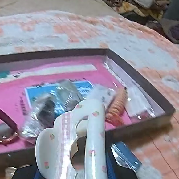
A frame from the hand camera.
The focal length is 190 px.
Give the depth of the spot at (74, 144) relative to the camera. [cm] A rough figure will do. Answer: 10
Camera-wise, the spot at (129, 16) or the maroon-strapped watch at (5, 132), which is closer? Answer: maroon-strapped watch at (5, 132)
What distance is there between the pink floor at (64, 71) and the maroon-strapped watch at (5, 132), in cm? A rough figure will do. Answer: 19
Depth-wise, which is further back, the pink floor at (64, 71) or the small blue bag at (128, 156)? Answer: pink floor
What is the depth value of the spot at (154, 96), in cm? A rough figure will do. Answer: 32
Estimate the distance that separates the spot at (129, 16) and the small blue bag at (128, 156). [cm] A rough figure will do. Answer: 169
Straight-line distance, the spot at (74, 144) to the spot at (154, 96), in cm? A rough figure will do. Answer: 25
